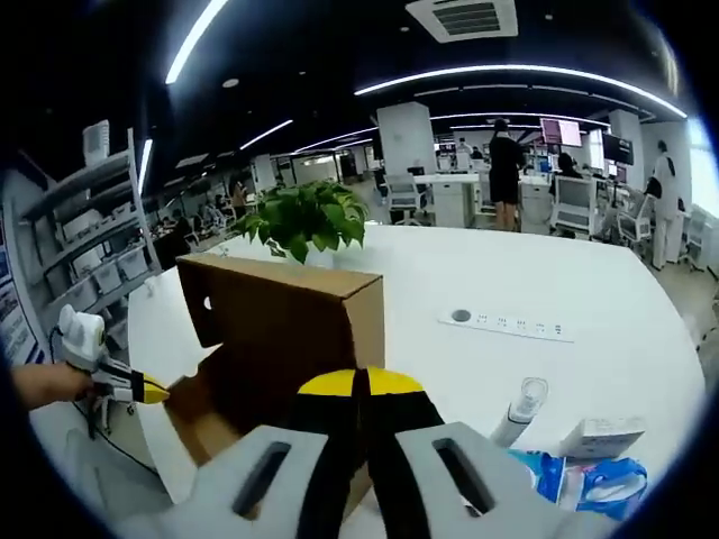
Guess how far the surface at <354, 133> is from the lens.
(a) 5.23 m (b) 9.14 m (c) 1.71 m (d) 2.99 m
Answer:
a
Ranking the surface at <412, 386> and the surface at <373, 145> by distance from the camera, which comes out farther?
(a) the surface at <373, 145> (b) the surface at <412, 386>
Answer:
a
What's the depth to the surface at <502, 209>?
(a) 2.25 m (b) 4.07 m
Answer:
a
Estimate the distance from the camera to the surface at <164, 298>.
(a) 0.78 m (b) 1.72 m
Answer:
a
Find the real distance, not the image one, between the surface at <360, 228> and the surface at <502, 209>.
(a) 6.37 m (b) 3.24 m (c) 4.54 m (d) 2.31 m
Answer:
d
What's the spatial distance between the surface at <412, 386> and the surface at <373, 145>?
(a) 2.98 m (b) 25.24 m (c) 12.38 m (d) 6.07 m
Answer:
d
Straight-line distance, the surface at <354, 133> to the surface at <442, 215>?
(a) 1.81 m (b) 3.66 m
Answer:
b
